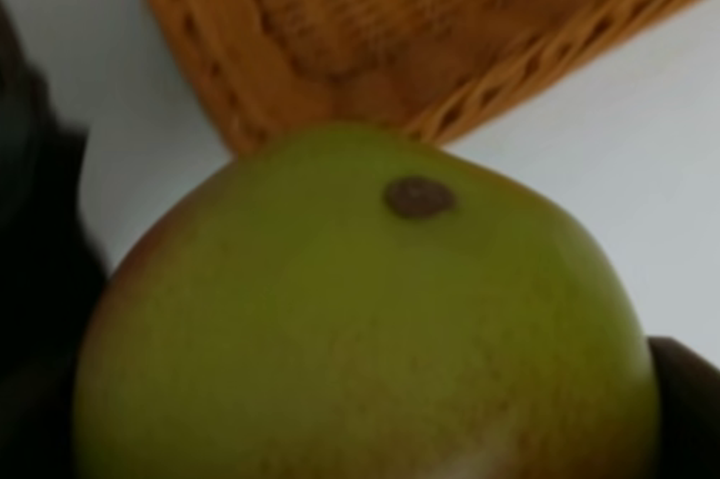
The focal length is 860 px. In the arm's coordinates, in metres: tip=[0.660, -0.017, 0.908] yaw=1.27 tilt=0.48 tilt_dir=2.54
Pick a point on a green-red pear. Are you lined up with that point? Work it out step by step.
Green-red pear: pixel (358, 338)
Spot straight below the gripper: (363, 367)
Gap right in the picture ≈ -0.008 m
Gap up in the picture ≈ 0.010 m
Picture right, in the arm's axes = (cos(yaw), sin(yaw)) = (cos(1.27), sin(1.27)) = (0.296, 0.955)
Picture up, in the arm's axes = (-sin(yaw), cos(yaw)) = (-0.955, 0.296)
Move = gap right × picture right + gap up × picture up = -0.008 × (0.296, 0.955) + 0.010 × (-0.955, 0.296) = (-0.012, -0.005) m
Target = tip + move = (0.660, -0.017) + (-0.012, -0.005) = (0.648, -0.022) m
Length of the move = √((-0.012)² + (-0.005)²) = 0.013 m
Lined up (within 0.02 m)? 0.013 < 0.02, so yes
